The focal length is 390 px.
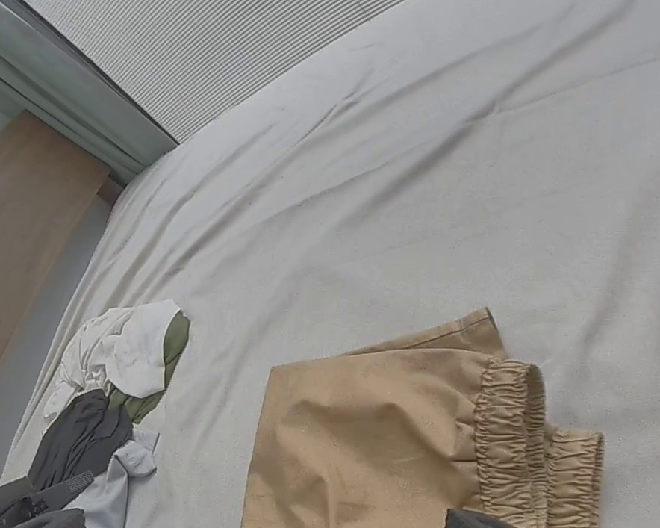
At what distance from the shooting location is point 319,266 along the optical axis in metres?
0.443

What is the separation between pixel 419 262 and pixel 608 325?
0.572 ft

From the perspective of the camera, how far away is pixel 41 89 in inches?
39.09

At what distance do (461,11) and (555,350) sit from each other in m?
0.687

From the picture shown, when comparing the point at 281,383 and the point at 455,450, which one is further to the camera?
the point at 281,383

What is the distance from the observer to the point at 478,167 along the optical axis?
15.88 inches

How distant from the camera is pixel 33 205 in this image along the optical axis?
97.7cm

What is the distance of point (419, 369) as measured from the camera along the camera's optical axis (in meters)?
0.261

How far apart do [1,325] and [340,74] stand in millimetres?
1029

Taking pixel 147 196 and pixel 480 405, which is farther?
pixel 147 196

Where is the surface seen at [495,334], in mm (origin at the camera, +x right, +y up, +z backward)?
(123, -49, -276)

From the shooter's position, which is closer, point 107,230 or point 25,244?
point 25,244

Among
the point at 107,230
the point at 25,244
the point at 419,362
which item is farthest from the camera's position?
the point at 107,230

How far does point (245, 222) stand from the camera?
1.977ft

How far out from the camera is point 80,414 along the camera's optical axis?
46.3 centimetres

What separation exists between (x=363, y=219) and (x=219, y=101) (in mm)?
1001

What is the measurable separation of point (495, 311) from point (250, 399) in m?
0.253

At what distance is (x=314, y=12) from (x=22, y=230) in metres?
1.062

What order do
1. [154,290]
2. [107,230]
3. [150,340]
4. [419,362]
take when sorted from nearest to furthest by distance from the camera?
[419,362] < [150,340] < [154,290] < [107,230]

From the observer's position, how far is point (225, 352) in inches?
17.48

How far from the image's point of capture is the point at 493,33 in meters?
0.558

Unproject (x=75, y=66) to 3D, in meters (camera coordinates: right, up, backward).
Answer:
(-0.771, 0.657, -1.005)

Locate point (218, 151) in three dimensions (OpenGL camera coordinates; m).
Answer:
(-0.266, 0.282, -0.916)
